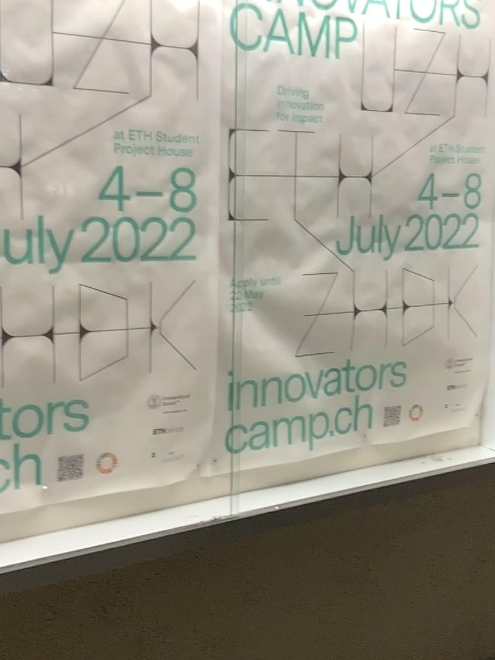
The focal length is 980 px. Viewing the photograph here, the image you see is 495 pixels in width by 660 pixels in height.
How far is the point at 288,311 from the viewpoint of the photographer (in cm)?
235

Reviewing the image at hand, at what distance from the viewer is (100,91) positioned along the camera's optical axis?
201 cm

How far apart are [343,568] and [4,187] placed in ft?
4.47

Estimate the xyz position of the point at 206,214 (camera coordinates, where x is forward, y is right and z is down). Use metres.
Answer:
(2.18, -0.09, -0.26)

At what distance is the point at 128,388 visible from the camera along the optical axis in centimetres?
215

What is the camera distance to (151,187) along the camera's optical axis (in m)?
2.10

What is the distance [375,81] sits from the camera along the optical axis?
238 centimetres

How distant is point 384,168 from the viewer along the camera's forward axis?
2438mm

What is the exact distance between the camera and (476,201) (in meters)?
2.62

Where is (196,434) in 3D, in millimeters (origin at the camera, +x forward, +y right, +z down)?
(2267, -117, 243)

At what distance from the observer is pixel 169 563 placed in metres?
2.32

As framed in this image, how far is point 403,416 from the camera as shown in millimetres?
2599

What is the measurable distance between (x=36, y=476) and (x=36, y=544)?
0.14m

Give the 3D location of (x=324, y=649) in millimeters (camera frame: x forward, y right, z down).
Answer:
(2628, 210, 864)
